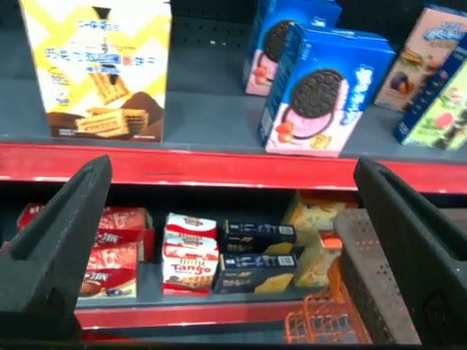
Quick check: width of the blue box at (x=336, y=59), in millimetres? 106 millimetres, roughly.
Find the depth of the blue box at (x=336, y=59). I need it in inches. Around 12.4 inches.
